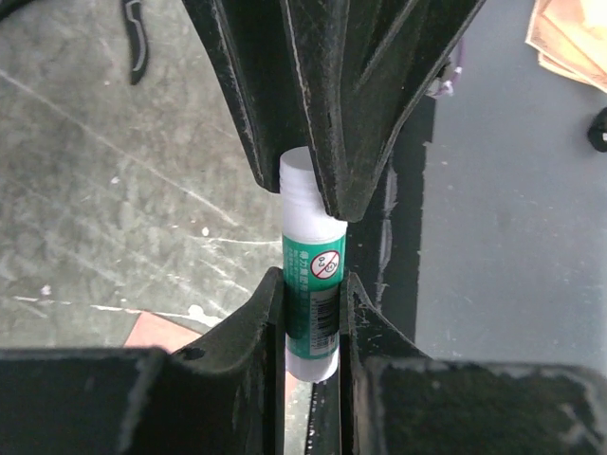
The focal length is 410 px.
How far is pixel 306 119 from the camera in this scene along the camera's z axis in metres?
0.09

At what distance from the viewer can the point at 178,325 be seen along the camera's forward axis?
394mm

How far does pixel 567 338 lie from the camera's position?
0.56 metres

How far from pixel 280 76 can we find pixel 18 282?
359 millimetres

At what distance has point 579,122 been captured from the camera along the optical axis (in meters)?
0.65

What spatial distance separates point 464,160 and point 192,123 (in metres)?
0.35

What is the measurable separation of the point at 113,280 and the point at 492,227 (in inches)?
18.31

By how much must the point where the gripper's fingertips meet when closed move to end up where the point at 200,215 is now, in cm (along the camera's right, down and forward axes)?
(-10.8, -3.0, 27.2)

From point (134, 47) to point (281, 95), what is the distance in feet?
1.26

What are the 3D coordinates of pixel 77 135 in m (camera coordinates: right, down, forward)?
(-0.209, -0.086, 0.396)

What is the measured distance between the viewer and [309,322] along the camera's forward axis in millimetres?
129

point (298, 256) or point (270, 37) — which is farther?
point (298, 256)

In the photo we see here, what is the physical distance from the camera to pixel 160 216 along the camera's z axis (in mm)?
408

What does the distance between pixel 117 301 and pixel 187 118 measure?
0.19m

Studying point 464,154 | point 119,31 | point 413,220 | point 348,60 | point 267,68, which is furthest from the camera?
point 464,154

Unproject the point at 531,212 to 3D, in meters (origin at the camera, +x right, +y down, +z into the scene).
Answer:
(0.337, -0.022, 0.577)

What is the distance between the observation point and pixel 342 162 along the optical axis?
0.313 ft

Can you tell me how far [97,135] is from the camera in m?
0.40

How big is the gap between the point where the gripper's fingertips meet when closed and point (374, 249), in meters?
0.34

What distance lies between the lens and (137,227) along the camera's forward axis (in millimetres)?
400

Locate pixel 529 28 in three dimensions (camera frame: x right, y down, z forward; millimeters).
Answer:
(371, -326, 640)

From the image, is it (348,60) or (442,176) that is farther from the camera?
(442,176)

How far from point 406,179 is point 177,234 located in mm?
277

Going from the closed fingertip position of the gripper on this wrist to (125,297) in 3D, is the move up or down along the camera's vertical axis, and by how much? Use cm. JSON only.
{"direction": "down", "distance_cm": 4.5}

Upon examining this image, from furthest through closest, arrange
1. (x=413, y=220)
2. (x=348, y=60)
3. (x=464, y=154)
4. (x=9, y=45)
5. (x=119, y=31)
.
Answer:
(x=464, y=154) > (x=413, y=220) > (x=119, y=31) > (x=9, y=45) > (x=348, y=60)

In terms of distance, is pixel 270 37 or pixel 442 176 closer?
pixel 270 37

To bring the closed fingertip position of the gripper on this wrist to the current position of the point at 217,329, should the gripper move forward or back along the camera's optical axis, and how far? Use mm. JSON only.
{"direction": "back", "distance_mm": 57}
